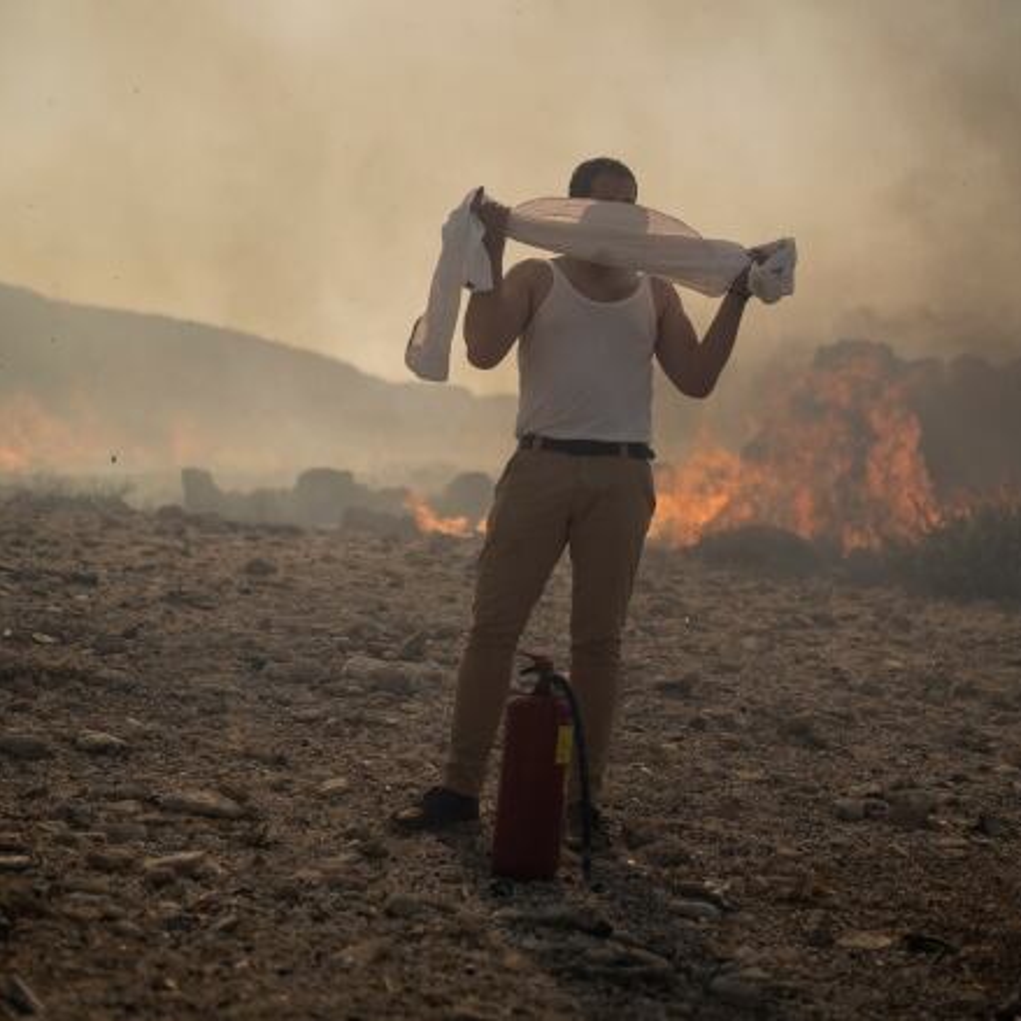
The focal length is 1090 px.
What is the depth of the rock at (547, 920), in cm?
316.6
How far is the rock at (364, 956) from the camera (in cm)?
285.2
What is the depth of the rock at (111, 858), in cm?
327.0
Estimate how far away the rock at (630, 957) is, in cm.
295.7
